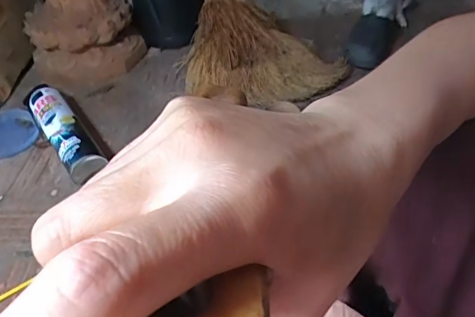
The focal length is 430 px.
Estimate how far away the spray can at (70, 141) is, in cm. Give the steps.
Endpoints: (32, 88), (93, 175)
Real size ≈ 18.7 cm
Size in the image = √((93 - 32)² + (175 - 88)²) = 106 px
Distance = focal length × real size / size in the image = 430 × 18.7 / 106 = 75.9 cm
